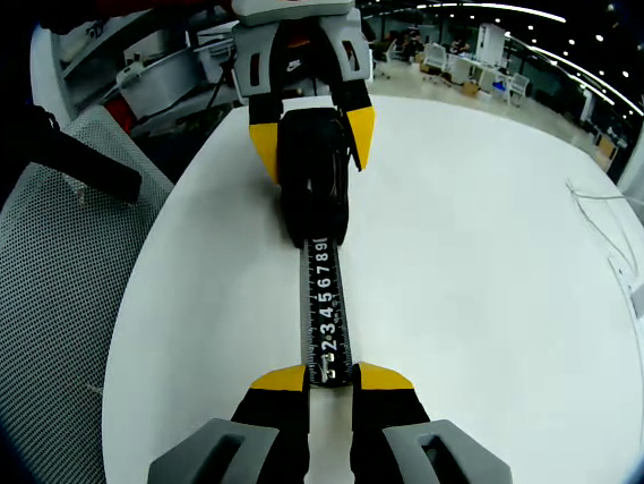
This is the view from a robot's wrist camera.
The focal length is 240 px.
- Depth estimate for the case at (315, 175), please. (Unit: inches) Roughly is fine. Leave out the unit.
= 6
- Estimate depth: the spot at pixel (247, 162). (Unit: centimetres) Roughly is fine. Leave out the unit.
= 25
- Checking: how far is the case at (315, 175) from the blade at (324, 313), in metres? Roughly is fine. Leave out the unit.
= 0.09
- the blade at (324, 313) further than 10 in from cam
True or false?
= False.
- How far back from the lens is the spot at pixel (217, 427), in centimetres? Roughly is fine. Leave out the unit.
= 5
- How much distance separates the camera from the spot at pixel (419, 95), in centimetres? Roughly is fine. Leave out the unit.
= 235
